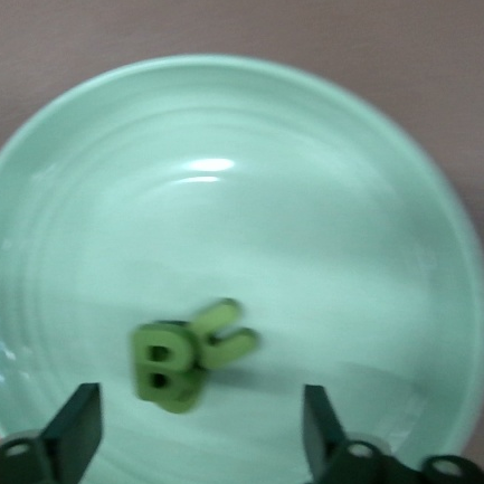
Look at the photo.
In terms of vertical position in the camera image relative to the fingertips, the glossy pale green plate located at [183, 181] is further up.
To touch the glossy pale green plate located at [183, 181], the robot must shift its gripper 0.7 cm left, 8.9 cm up and 1.5 cm forward.
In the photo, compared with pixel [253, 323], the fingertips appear lower.
